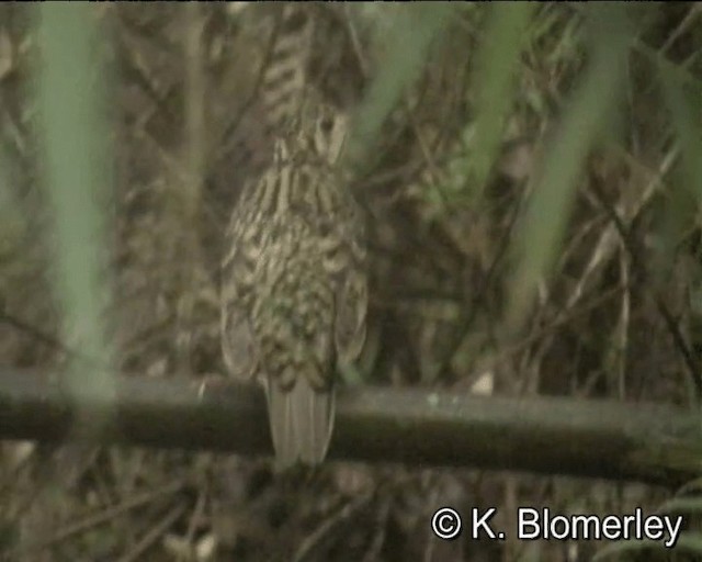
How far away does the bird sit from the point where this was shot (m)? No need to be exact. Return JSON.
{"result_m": 1.2}
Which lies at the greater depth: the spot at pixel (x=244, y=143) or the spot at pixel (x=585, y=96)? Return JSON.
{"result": "spot at pixel (x=244, y=143)"}
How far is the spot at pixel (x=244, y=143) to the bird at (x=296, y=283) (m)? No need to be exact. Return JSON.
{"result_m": 0.3}
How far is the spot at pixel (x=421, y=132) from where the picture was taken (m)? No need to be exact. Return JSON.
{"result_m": 1.5}
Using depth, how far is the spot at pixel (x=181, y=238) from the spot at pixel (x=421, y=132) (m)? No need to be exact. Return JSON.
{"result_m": 0.2}
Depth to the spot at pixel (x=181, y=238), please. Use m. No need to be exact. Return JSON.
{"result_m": 1.5}
